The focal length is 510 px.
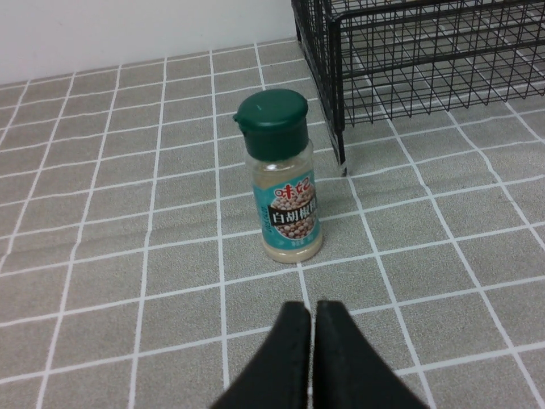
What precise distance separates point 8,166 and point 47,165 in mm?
34

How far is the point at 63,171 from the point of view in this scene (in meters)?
0.42

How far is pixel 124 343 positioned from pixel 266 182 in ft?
0.39

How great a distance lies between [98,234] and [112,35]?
0.26 m

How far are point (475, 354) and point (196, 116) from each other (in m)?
0.31

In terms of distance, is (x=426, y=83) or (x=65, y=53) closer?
(x=426, y=83)

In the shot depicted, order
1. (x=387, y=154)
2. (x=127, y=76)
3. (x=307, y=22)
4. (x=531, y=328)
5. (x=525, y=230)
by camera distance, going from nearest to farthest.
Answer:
(x=531, y=328), (x=525, y=230), (x=387, y=154), (x=307, y=22), (x=127, y=76)

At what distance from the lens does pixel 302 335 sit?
96 mm

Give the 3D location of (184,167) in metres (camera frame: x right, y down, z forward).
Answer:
(-0.068, -0.029, 0.407)

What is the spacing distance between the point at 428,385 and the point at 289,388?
0.624 ft

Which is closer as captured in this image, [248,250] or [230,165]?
[248,250]

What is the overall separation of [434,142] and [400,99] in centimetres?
6.1

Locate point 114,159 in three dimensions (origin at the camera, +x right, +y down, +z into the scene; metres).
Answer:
(-0.128, -0.036, 0.428)

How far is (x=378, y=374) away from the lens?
0.271 feet

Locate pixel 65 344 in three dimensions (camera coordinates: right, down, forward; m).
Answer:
(-0.116, 0.078, 0.295)

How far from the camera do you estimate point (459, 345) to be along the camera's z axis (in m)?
0.26

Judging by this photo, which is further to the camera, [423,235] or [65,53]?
[65,53]

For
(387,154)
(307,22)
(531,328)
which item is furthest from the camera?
(307,22)

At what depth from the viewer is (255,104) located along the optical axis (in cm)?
26.3

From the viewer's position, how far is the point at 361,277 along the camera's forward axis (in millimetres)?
299

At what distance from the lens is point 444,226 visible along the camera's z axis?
0.32 metres

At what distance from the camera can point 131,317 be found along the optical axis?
30.2 centimetres

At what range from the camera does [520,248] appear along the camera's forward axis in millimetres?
298
